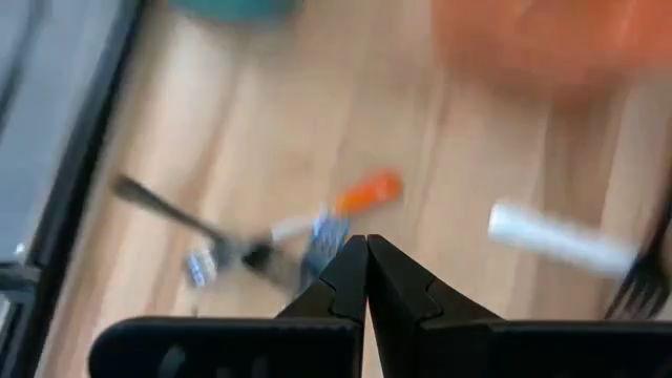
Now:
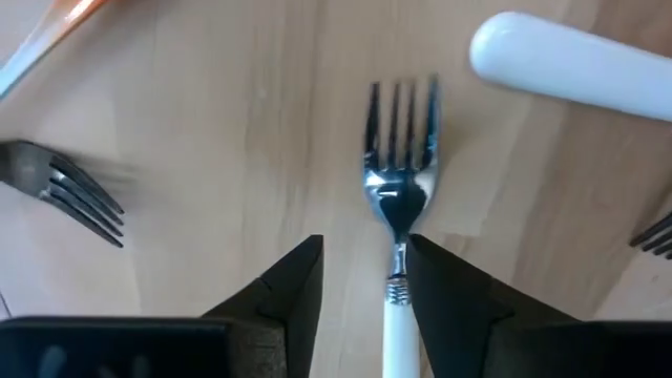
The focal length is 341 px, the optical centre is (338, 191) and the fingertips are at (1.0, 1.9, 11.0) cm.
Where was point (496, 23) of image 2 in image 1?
[498, 208]
